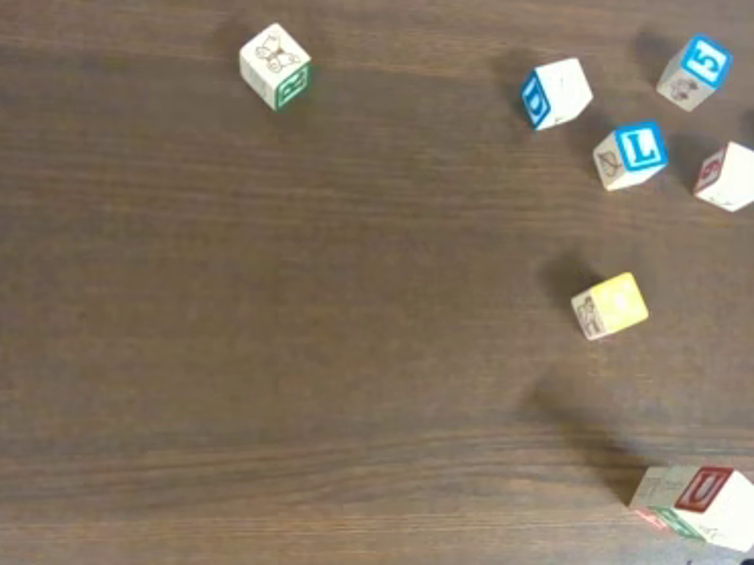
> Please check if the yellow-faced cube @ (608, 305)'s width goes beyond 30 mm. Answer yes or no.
yes
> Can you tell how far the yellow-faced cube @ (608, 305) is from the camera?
406 mm
